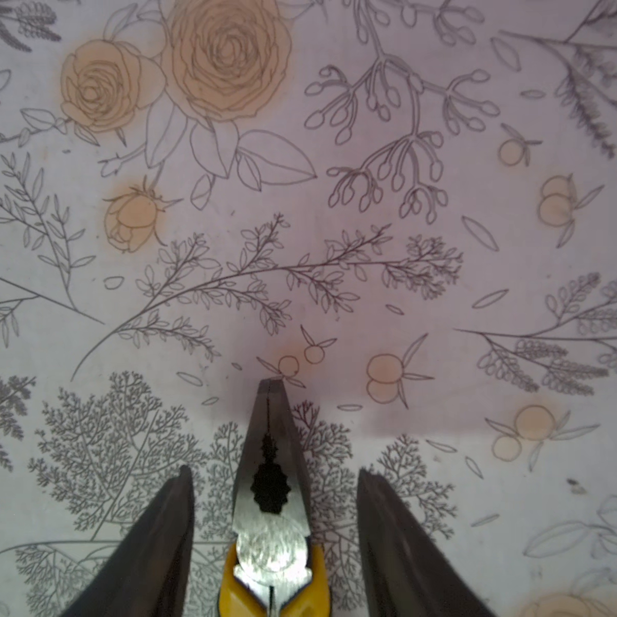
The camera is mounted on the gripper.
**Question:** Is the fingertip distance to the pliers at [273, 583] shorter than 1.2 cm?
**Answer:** No

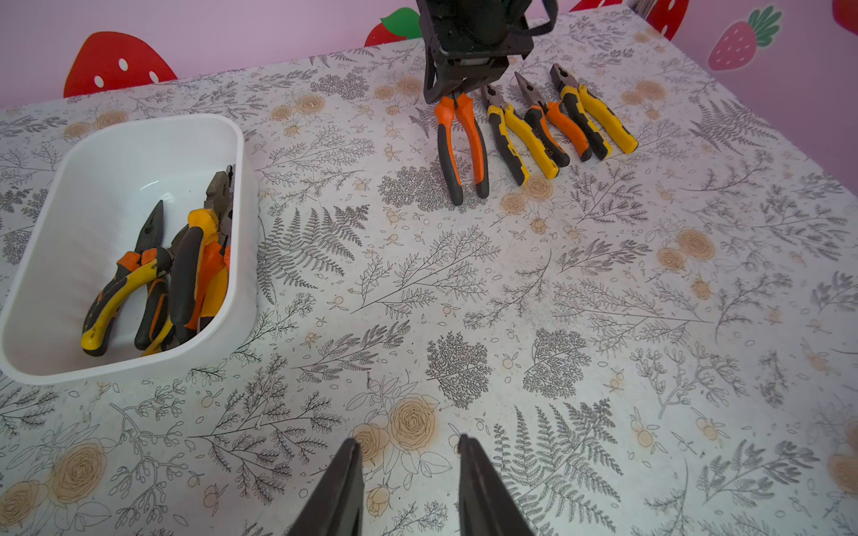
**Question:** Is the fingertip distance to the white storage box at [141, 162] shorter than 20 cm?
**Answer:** No

